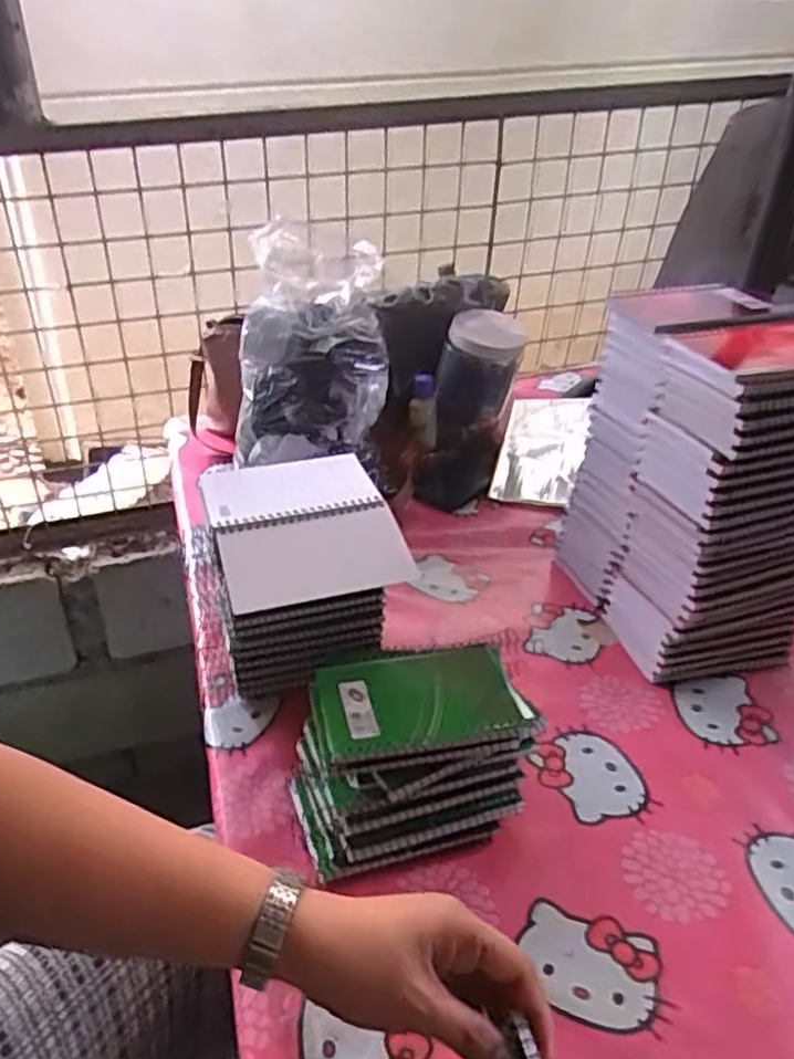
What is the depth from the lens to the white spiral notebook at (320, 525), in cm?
55.1
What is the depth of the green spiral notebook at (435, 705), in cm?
51.7
